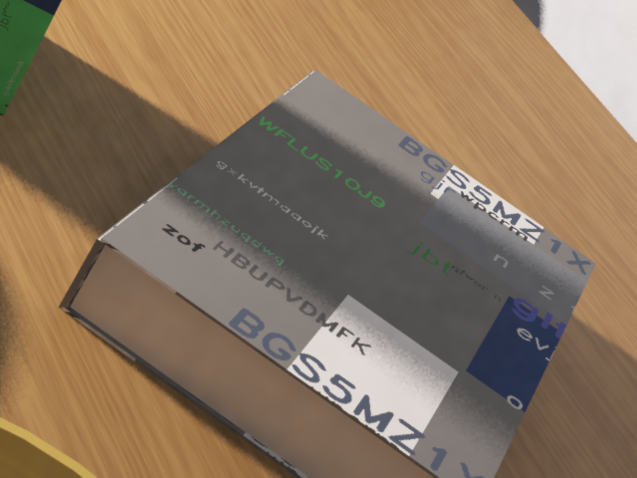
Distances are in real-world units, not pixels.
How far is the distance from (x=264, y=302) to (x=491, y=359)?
83 millimetres

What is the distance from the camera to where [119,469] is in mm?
429

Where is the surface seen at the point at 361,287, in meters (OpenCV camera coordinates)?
(0.013, 0.015, 0.511)

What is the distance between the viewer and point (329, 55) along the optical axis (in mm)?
715

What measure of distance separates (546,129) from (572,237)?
0.319 ft

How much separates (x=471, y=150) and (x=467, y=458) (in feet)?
0.876

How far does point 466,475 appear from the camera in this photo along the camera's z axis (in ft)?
1.502

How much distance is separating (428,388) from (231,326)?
0.214 ft

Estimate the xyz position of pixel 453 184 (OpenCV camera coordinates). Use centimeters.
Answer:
(4.9, -2.0, 60.6)

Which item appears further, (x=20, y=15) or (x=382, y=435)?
(x=20, y=15)

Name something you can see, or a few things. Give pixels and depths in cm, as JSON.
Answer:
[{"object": "book", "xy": [337, 295], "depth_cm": 50.0}]

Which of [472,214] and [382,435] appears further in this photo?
[472,214]

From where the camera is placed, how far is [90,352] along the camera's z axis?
1.516 ft

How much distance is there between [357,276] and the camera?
0.515m

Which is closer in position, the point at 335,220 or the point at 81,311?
the point at 81,311

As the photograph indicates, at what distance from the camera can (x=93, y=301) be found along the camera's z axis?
46.9cm

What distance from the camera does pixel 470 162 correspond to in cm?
70.1

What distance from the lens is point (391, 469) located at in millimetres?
456
